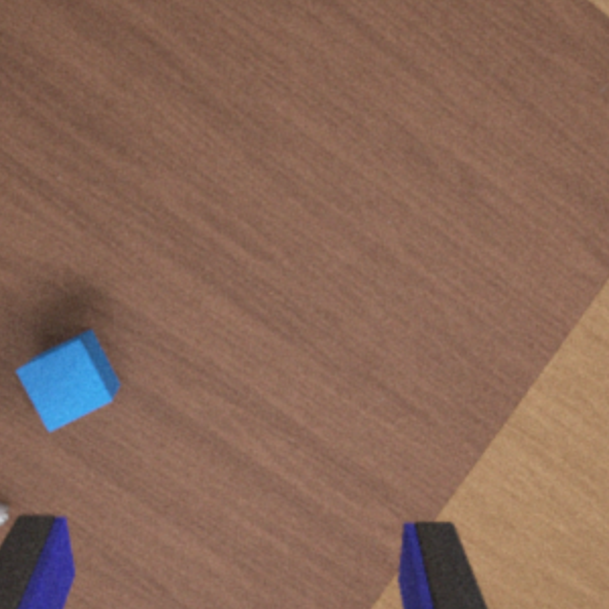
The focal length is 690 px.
**how far between the surface at 250,173 and the cube at 70,380**
The distance is about 13.2 centimetres.

**how far between the surface at 106,469 and the surface at 545,242**
The distance is about 25.6 centimetres.

**how far between the surface at 98,214 and the surface at 360,445**
The distance is about 17.9 centimetres.

**how far between the surface at 532,520 and the surface at 307,277**
The distance is about 102.9 centimetres.

